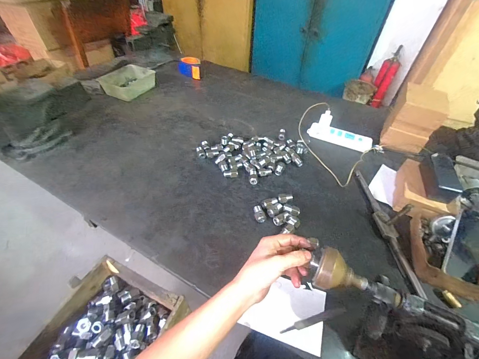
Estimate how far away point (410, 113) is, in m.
0.689
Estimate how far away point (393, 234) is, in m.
0.536
